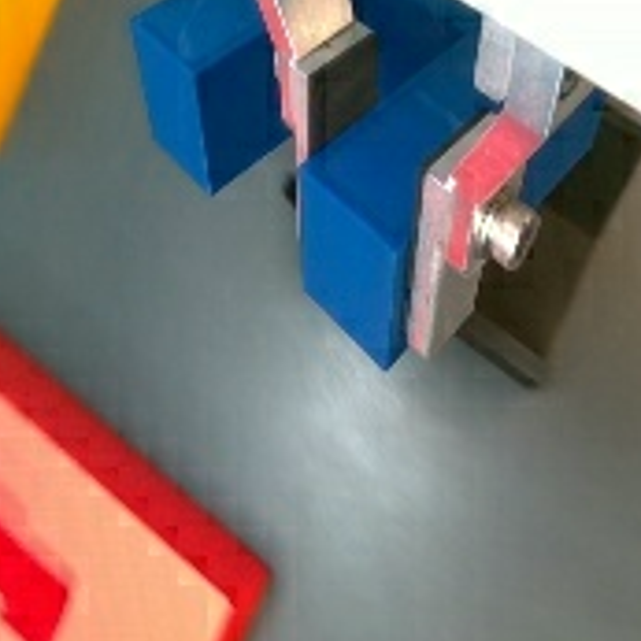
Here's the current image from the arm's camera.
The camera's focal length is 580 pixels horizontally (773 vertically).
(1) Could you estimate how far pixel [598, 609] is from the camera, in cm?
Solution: 24.4
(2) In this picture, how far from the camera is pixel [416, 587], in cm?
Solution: 26.3
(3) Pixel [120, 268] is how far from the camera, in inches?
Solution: 12.3
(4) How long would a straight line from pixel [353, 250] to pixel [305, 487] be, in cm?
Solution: 16.1
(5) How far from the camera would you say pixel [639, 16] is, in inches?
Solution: 2.6
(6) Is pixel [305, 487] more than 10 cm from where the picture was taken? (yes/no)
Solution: Yes
